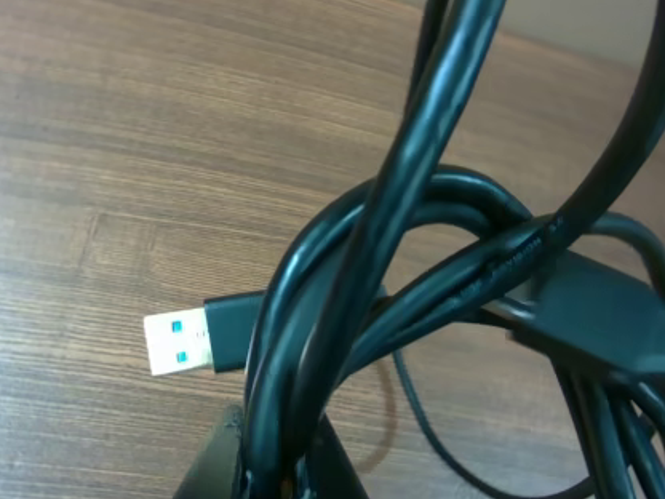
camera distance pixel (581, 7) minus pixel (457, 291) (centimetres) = 41
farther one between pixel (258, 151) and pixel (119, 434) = pixel (258, 151)
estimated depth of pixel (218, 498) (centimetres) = 6
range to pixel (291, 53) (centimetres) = 43
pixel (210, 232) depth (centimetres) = 33
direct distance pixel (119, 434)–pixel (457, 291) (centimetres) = 24
